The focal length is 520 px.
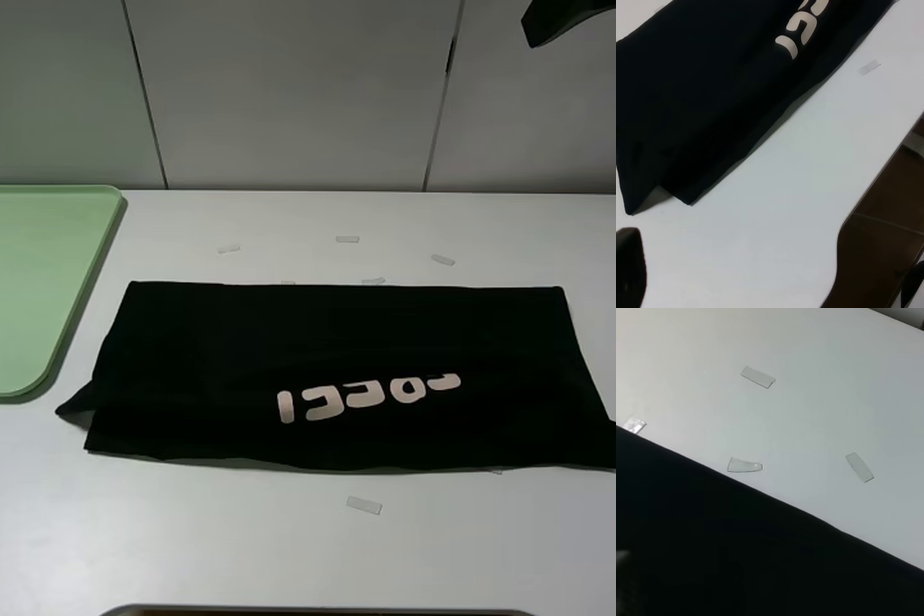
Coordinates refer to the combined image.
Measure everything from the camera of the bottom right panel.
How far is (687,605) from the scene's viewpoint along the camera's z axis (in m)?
0.418

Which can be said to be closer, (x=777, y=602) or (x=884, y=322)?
(x=777, y=602)

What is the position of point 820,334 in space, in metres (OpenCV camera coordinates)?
(0.050, -0.128, 0.517)

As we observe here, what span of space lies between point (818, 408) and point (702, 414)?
10.8 centimetres

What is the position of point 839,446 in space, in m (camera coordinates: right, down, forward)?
(0.065, -0.014, 0.482)

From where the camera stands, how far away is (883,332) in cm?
51.7

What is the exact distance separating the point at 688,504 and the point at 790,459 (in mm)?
99

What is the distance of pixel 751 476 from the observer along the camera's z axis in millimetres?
473

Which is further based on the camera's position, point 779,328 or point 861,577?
point 779,328

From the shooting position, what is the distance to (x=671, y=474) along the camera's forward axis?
46.3cm

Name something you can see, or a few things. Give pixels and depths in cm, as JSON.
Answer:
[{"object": "black short sleeve", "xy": [712, 563], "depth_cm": 43.0}, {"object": "white table", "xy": [900, 399], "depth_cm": 49.6}]

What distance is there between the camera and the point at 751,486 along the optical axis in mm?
470

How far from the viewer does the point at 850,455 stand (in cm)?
47.9

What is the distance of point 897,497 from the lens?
467 millimetres

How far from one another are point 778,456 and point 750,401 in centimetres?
6.2

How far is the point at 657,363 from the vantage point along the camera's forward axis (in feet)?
1.673

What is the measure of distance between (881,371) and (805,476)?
0.432ft
